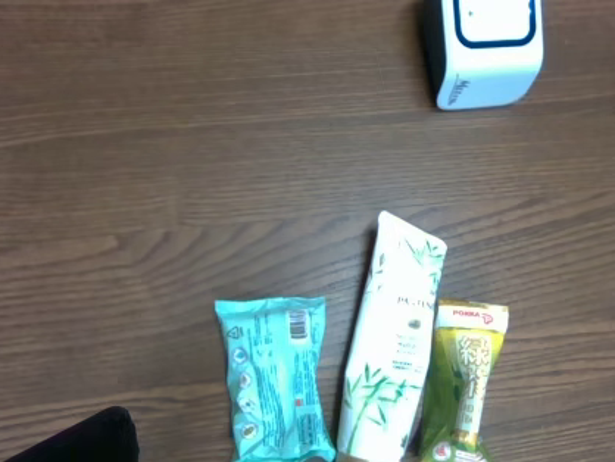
Compute the lateral displacement of the pale green packet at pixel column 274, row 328 from the center of the fingertips. Use inches.
Answer:
Left by 3.1 inches
how far till the fingertips are even with the pale green packet
Use inches.
Answer:
9.3 inches
